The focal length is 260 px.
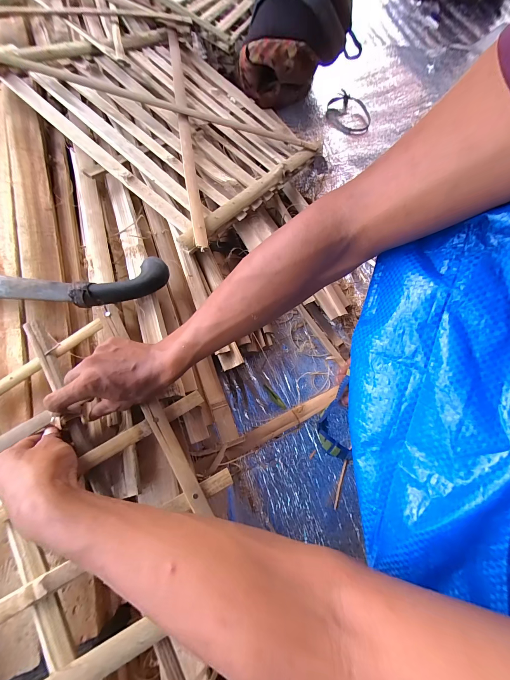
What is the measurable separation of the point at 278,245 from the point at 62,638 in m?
0.418

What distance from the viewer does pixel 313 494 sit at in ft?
1.508

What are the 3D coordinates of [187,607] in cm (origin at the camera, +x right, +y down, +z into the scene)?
(-3.9, 15.5, 14.9)

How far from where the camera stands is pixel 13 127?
43.8cm

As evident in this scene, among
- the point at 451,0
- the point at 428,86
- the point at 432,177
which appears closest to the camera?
the point at 432,177

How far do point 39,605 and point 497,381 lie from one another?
1.448 feet

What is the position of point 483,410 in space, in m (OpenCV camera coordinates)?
(0.151, 0.046, 0.170)

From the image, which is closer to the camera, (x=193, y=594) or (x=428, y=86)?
(x=193, y=594)

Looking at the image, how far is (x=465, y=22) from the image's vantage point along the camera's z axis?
2.908ft

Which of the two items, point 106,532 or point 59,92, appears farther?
point 59,92

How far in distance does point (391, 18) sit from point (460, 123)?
1.286 meters

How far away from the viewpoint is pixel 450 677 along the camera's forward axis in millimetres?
109

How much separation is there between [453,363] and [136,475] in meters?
0.367

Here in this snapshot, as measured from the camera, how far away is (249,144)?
58.4 centimetres

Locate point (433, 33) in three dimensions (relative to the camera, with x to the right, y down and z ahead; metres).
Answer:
(0.594, -1.019, 0.858)

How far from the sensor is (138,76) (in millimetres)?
548

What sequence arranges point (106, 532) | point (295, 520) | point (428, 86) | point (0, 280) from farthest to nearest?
1. point (428, 86)
2. point (295, 520)
3. point (0, 280)
4. point (106, 532)

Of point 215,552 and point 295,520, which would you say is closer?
point 215,552

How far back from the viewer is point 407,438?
0.662 ft

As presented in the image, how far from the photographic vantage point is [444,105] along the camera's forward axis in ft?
0.498

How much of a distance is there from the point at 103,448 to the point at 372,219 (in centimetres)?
36.1

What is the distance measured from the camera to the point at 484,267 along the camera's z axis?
0.576 ft

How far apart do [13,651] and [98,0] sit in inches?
45.41
